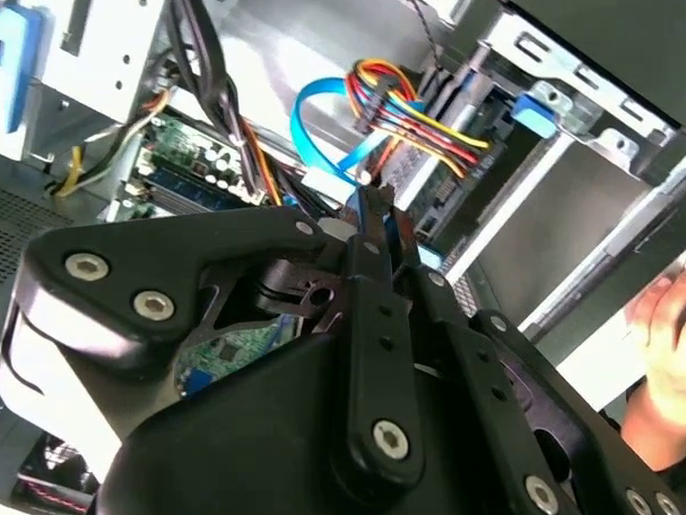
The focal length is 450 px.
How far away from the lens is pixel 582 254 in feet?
0.739

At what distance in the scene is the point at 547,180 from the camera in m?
0.282

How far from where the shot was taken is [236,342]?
0.419 meters

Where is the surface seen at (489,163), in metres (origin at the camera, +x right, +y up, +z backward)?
(0.060, 0.038, -0.182)

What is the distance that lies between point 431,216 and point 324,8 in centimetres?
17.9

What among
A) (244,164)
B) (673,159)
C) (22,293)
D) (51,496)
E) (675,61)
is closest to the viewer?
(22,293)

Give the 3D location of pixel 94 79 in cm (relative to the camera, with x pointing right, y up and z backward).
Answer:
(-9.0, 6.4, -16.0)

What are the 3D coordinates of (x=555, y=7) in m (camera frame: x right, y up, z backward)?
(0.067, 0.078, -0.138)

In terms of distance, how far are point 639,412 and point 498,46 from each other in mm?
509

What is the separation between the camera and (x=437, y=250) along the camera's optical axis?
0.206 m

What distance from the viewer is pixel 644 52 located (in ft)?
0.471

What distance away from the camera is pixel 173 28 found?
0.640 ft

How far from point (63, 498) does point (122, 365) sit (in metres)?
0.319

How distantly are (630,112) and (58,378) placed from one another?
18.5cm

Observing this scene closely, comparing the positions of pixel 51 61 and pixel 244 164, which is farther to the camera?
pixel 244 164

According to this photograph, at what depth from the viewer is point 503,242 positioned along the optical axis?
302 mm

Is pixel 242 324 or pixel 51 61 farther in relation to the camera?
pixel 51 61

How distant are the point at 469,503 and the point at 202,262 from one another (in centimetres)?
6.1

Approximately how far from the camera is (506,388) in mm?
88

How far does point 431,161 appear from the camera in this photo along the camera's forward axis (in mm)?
190

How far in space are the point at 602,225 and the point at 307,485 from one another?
0.692 ft

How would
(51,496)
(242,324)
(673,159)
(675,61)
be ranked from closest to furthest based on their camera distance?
(242,324), (675,61), (673,159), (51,496)

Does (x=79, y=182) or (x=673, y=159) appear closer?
(x=673, y=159)
